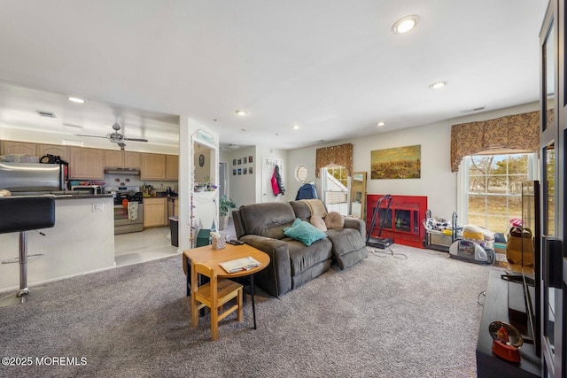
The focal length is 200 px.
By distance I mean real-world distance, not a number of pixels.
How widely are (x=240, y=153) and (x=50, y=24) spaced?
207 inches

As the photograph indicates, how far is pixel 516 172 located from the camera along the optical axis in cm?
323

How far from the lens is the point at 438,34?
1.64 meters

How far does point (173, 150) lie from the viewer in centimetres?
638

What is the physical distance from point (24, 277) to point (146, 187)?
3993 mm

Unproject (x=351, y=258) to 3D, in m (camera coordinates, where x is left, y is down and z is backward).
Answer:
(-0.99, 1.03, -3.00)

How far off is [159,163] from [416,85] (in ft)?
20.6

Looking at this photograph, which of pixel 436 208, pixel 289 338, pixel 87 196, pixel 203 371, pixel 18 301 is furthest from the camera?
pixel 436 208

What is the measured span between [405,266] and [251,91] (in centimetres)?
337

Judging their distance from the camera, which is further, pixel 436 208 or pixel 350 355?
pixel 436 208

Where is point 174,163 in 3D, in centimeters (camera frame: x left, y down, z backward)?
(329, -77, -615)

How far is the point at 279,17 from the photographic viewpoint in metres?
1.47

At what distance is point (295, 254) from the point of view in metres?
2.39

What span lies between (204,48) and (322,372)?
8.78ft

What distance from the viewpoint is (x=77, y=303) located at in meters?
2.10

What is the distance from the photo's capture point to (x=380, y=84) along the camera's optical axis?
8.09 feet

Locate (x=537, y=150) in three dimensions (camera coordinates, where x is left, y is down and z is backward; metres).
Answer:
(-3.58, -0.55, -2.88)

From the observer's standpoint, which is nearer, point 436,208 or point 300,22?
point 300,22

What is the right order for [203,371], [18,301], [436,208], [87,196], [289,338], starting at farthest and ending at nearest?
[436,208]
[87,196]
[18,301]
[289,338]
[203,371]

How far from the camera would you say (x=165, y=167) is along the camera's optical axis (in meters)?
6.03

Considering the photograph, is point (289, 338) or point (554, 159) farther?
point (289, 338)

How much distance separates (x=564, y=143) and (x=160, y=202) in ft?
22.1

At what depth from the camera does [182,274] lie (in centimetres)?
276
